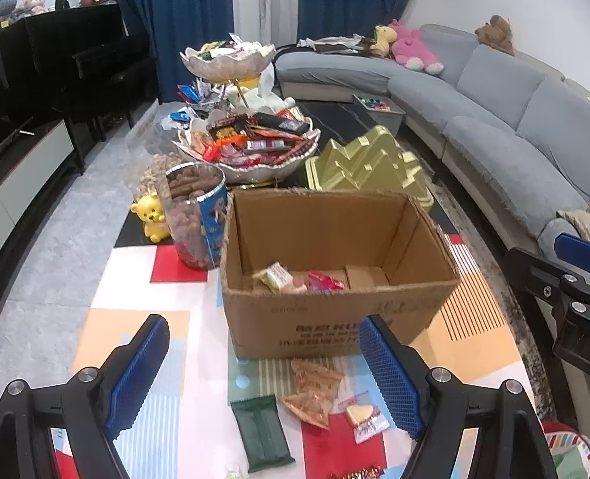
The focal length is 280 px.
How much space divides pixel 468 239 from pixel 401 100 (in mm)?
953

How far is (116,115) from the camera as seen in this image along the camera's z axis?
184.7 centimetres

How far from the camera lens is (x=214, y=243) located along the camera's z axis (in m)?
0.395

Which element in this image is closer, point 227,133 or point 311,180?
point 311,180

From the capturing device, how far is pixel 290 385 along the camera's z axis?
0.314 m

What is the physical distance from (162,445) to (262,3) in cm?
265.3

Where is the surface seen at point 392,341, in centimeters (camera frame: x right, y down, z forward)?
(3.7, 3.7, 9.5)

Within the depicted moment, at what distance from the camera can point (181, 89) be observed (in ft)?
2.526

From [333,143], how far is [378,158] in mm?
71

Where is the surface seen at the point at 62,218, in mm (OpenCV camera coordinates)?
(-1163, -113, 1070)

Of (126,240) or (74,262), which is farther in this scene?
(74,262)

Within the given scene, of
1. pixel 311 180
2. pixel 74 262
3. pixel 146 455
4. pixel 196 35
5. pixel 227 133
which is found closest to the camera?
pixel 146 455

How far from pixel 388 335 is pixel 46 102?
1894 mm

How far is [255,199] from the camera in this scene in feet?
1.088

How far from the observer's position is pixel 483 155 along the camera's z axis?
91.0 cm

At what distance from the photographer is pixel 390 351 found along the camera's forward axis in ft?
0.296

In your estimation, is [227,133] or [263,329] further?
[227,133]

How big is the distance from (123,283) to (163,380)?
0.605 ft

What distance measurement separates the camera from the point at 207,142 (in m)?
0.489

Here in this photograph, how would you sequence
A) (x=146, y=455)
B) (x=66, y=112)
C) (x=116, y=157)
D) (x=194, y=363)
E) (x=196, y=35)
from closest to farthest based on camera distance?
(x=146, y=455) < (x=194, y=363) < (x=66, y=112) < (x=116, y=157) < (x=196, y=35)

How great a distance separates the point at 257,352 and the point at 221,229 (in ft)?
0.574

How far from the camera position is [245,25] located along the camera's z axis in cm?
184.0

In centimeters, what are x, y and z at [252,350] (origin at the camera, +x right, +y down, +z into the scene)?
(-4.7, 12.7, 30.4)
